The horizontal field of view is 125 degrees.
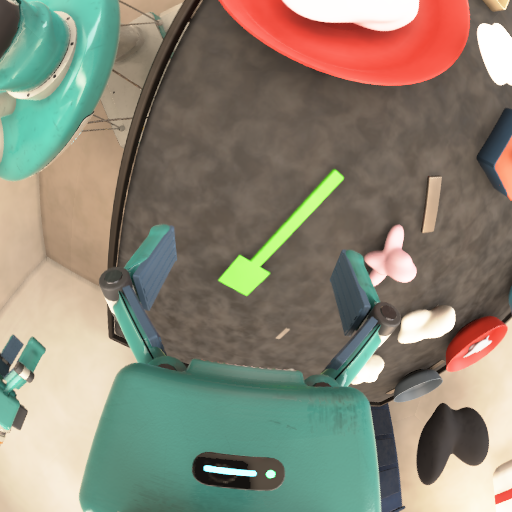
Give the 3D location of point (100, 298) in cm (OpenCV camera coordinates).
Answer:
(-128.0, 35.0, 162.5)

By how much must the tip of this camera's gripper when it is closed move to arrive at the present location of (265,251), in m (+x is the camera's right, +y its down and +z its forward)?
(0.016, -0.006, 0.263)

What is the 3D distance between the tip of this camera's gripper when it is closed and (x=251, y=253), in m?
0.280

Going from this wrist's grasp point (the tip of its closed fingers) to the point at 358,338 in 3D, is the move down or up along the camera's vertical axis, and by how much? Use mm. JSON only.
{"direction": "down", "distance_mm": 34}

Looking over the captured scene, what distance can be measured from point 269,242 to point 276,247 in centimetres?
1.5

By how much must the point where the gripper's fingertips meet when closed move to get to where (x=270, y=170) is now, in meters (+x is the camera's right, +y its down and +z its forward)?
(0.021, -0.122, 0.189)

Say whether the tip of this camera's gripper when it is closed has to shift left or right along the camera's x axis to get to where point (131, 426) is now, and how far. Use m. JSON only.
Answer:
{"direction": "left", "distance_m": 0.028}

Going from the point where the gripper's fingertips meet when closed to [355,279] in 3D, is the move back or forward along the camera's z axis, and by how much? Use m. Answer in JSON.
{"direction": "back", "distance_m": 0.027}

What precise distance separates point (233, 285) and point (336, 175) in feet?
0.899

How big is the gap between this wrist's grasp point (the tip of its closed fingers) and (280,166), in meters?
0.226

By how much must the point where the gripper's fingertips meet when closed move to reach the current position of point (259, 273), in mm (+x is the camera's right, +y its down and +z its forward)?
(6, 34, 293)

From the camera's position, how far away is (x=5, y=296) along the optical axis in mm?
1043

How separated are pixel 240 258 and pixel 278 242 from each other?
0.074 m

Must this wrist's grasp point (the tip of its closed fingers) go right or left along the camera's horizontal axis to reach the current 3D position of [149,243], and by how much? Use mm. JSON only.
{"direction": "left", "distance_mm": 54}

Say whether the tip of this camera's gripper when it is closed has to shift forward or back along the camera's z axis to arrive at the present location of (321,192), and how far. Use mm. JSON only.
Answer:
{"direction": "forward", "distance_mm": 193}

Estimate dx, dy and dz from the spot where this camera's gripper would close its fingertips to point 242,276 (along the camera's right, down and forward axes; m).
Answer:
(-0.025, 0.040, 0.300)

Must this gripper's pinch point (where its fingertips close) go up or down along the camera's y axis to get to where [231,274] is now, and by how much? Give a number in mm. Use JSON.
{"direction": "down", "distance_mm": 36}

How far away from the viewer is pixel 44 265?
4.855 feet

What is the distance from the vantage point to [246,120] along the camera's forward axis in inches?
11.14

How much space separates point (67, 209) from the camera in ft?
4.120
